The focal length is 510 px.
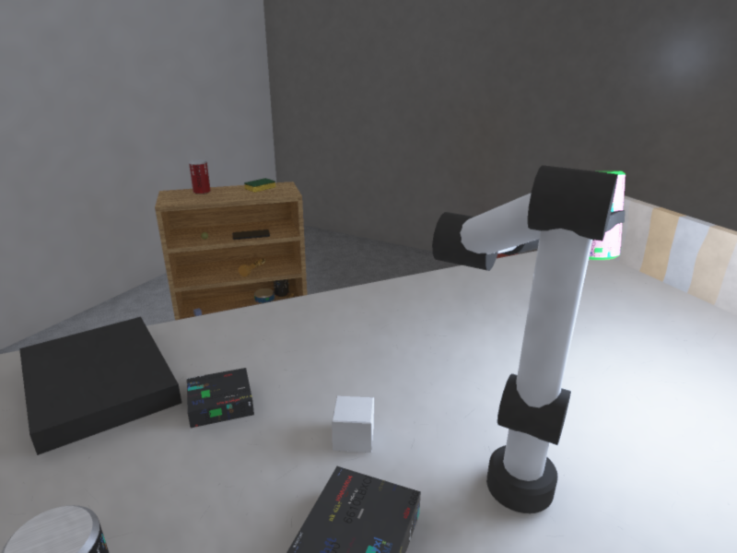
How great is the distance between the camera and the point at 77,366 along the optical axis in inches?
28.64

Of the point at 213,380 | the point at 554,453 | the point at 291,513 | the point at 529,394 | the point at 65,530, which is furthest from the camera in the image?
the point at 213,380

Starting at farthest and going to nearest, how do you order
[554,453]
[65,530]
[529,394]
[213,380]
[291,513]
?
[213,380]
[554,453]
[291,513]
[529,394]
[65,530]

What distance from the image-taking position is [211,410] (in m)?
0.662

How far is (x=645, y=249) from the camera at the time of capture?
1.093m

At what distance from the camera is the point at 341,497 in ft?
1.716

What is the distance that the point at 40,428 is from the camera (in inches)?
24.15

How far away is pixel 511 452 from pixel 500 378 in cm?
22.9

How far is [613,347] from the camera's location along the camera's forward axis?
841 millimetres

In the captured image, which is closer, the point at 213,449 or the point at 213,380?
the point at 213,449

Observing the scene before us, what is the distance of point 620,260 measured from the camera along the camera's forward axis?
1.156 m

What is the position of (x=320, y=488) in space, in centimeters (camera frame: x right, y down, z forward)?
(-5.5, 24.0, 57.8)

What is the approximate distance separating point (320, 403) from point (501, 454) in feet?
0.842

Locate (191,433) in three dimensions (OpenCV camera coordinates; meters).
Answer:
(-0.228, 0.202, 0.655)

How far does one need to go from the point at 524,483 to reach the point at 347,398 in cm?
22.8

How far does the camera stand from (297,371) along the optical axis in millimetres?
776

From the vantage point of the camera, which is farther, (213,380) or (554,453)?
(213,380)

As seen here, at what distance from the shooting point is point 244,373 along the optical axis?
2.381ft

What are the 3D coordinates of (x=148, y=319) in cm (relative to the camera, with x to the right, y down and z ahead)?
(-117.7, 23.0, 272.9)

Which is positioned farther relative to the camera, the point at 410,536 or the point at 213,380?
the point at 213,380

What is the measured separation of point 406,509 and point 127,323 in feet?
1.855

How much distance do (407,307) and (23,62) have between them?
2.328m

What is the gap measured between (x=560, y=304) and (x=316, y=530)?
0.312 metres
